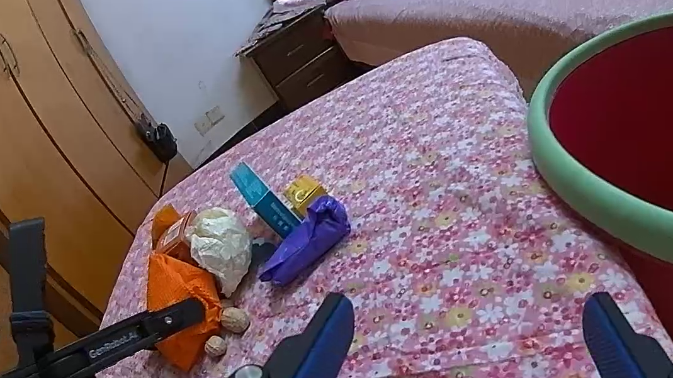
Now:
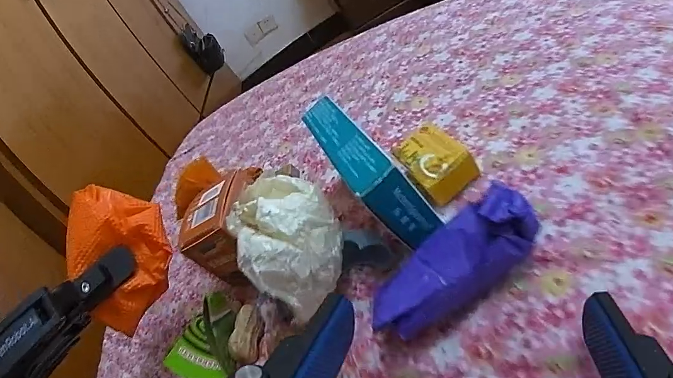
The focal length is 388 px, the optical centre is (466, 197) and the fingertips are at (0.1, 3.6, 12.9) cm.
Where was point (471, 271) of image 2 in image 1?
[309, 242]
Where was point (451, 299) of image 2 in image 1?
[300, 259]
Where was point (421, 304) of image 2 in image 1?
[284, 261]
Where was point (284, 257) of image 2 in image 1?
[215, 247]
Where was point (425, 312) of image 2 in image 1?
[287, 267]
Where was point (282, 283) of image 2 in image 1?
[215, 264]
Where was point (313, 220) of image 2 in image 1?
[233, 229]
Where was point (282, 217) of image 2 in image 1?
[215, 227]
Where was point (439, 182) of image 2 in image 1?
[302, 204]
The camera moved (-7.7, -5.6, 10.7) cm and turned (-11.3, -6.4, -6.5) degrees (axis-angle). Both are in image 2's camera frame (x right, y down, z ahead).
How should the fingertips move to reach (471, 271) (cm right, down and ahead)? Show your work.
Match in image 1: (309, 242)
Lens distortion: small
Without the rotation = (309, 242) rotated by (11.3, 6.4, 6.5) degrees = (358, 150)
Parallax in y = 150 - 271 = -121 px
Pixels from centre = 150 - 197 = -47 px
Depth = (focal length × move down - pixels from centre × move ahead) / parallax = (388 × (-5.6) - (-47) × 10.7) / (-121) = (-2172.8 - (-502.9)) / (-121) = -1669.9 / (-121) = 13.8 cm
Right of the camera = (x - centre x) × depth / focal length = (471 - 466) × 13.8 / 388 = 0.2 cm
Down from the camera = (y - centre y) × depth / focal length = (271 - 197) × 13.8 / 388 = 2.6 cm
From the fingertips = (right, down, depth) - fingertips = (0.2, 2.6, 13.8) - (0.1, 3.6, 12.9) = (0.1, -1.0, 0.9) cm
If I closed now, would that point be between the fingertips? maybe
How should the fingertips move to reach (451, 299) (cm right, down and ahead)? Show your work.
Match in image 1: (300, 259)
Lens distortion: small
Without the rotation = (300, 259) rotated by (11.3, 6.4, 6.5) degrees = (349, 165)
Parallax in y = 165 - 299 = -134 px
Pixels from centre = 165 - 197 = -32 px
Depth = (focal length × move down - pixels from centre × move ahead) / parallax = (388 × (-5.6) - (-32) × 10.7) / (-134) = (-2172.8 - (-342.4)) / (-134) = -1830.4 / (-134) = 13.7 cm
Right of the camera = (x - centre x) × depth / focal length = (451 - 466) × 13.7 / 388 = -0.5 cm
Down from the camera = (y - centre y) × depth / focal length = (299 - 197) × 13.7 / 388 = 3.6 cm
From the fingertips = (right, down, depth) - fingertips = (-0.5, 3.6, 13.7) - (0.1, 3.6, 12.9) = (-0.6, 0.0, 0.8) cm
If I closed now, would that point be between the fingertips? maybe
